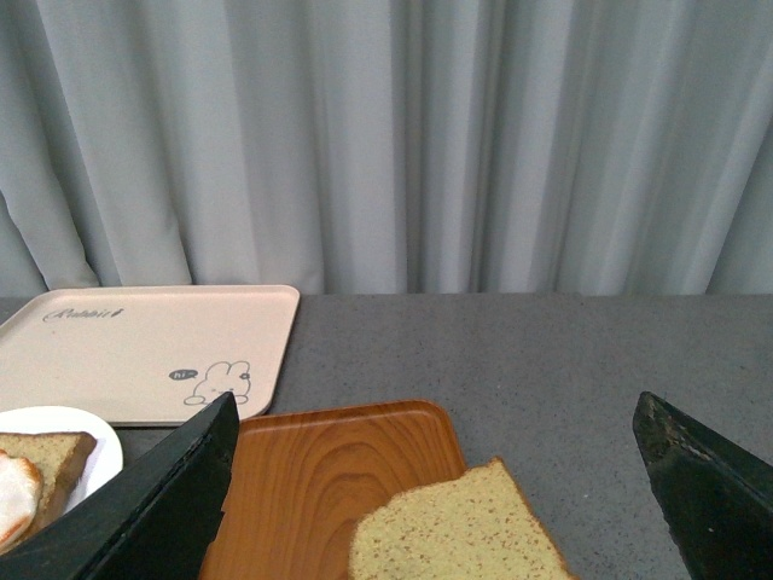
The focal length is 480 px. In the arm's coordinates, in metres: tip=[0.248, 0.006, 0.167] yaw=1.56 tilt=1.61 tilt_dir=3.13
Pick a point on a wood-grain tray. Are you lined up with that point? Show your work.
Wood-grain tray: pixel (326, 471)
Where the gripper would land, going straight down: below the image
Offset right in the image ≈ -0.072 m
Offset up in the image ≈ 0.231 m
Image right, in the arm's axes = (cos(yaw), sin(yaw)) = (cos(1.56), sin(1.56)) = (0.011, 1.000)
Image up, in the arm's axes = (-sin(yaw), cos(yaw)) = (-1.000, 0.011)
Move = offset right × image right + offset up × image up = -0.072 × (0.011, 1.000) + 0.231 × (-1.000, 0.011) = (-0.232, -0.069) m
New position = tip + move = (0.248, 0.006) + (-0.232, -0.069) = (0.016, -0.063) m
Length of the move = √((-0.232)² + (-0.069)²) = 0.242 m
Lined up (within 0.02 m)? 0.242 ≥ 0.02, so no
